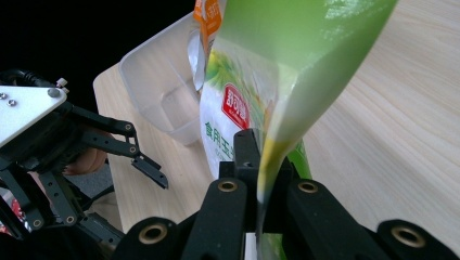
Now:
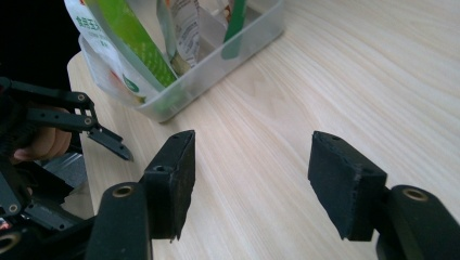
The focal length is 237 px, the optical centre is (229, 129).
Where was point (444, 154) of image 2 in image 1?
[438, 192]
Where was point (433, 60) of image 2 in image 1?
[429, 108]
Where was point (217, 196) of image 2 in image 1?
hidden
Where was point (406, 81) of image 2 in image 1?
[406, 125]
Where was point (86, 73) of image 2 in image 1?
[111, 91]
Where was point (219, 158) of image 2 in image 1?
hidden
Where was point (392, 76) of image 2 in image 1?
[394, 119]
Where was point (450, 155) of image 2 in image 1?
[443, 193]
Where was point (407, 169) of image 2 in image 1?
[407, 203]
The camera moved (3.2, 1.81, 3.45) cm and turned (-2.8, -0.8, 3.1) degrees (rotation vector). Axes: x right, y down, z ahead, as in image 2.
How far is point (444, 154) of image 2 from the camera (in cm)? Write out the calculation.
Match in image 1: (438, 192)
Lens distortion: small
With the camera's turn undone = (438, 192) rotated by (2.8, 0.8, -3.1) degrees = (444, 169)
Disparity in y = 169 − 154 = 15 px
Pixels from centre = 169 − 129 = 40 px
Depth = (focal length × move down − pixels from centre × move ahead) ÷ disparity = (237 × 1.81 − 40 × 3.45) ÷ 15 = (428.97 − 138) ÷ 15 = 290.97 ÷ 15 = 19.4 cm
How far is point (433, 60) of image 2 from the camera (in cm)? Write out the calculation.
Match in image 1: (429, 108)
Lens distortion: small
With the camera's turn undone = (429, 108) rotated by (2.8, 0.8, -3.1) degrees = (434, 85)
Disparity in y = 85 − 60 = 25 px
Pixels from centre = 85 − 129 = -44 px
Depth = (focal length × move down − pixels from centre × move ahead) ÷ disparity = (237 × 1.81 − (-44) × 3.45) ÷ 25 = (428.97 − (-151.8)) ÷ 25 = 580.77 ÷ 25 = 23.2 cm
